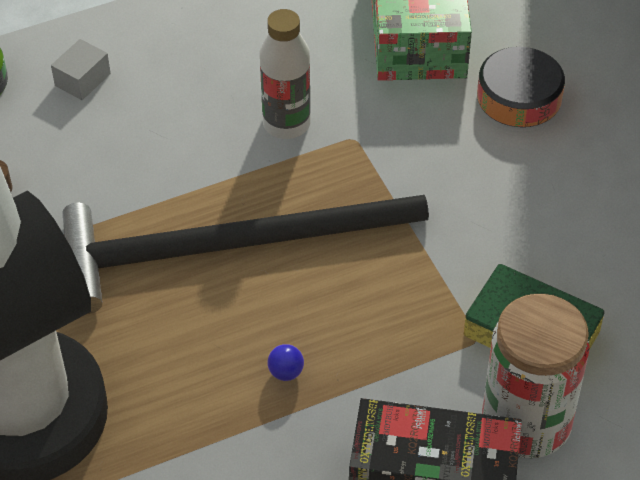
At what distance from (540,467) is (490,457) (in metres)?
0.10

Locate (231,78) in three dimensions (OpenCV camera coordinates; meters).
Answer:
(-0.090, -0.164, 1.627)

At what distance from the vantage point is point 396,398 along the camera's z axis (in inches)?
54.65

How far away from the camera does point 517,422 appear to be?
4.214 feet

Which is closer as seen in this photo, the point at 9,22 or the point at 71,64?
the point at 71,64

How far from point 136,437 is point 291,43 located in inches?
15.52

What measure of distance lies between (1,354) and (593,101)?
687mm

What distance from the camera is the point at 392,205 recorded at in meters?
1.49

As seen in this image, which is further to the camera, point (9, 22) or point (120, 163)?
point (9, 22)

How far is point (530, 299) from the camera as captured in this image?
1280 mm

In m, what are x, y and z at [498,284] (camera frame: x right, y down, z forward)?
(0.159, 0.040, 1.423)

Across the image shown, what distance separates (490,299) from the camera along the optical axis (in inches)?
55.64

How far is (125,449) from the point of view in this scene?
135.7cm

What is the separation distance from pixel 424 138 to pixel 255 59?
201mm

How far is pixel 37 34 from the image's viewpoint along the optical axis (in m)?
1.67

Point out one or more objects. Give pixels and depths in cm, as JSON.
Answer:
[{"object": "jar", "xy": [537, 370], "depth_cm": 124.6}, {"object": "can", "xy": [520, 86], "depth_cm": 157.0}]

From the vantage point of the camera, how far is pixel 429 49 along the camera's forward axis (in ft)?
5.22
